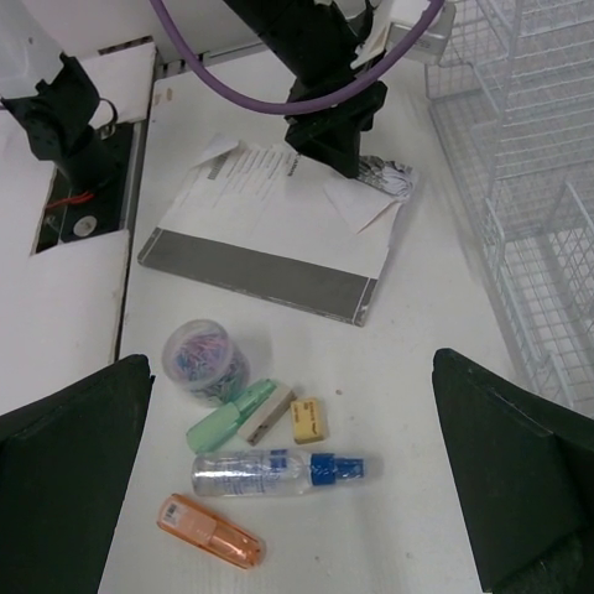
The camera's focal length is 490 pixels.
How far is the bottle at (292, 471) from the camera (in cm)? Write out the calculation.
Physical size ≈ 12.8 cm
Opposite edges: (192, 474), (364, 470)
Size in pixels = sqrt((364 - 192)^2 + (474 - 470)^2) = 172 px
Distance = focal length * physical size / size in pixels = 490 * 12.8 / 172 = 36.5 cm
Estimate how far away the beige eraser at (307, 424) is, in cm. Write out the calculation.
Physical size ≈ 3.3 cm
Opposite edges: (305, 400), (310, 442)
Size in pixels = sqrt((310 - 305)^2 + (442 - 400)^2) = 42 px
Distance = focal length * physical size / size in pixels = 490 * 3.3 / 42 = 38.5 cm
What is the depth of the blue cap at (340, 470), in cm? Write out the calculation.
Physical size ≈ 3.7 cm
Opposite edges: (311, 470), (363, 470)
Size in pixels = 363 - 311 = 52 px
Distance = focal length * physical size / size in pixels = 490 * 3.7 / 52 = 34.9 cm
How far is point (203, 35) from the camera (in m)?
0.794
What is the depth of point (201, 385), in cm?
38.5
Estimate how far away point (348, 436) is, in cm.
38.5
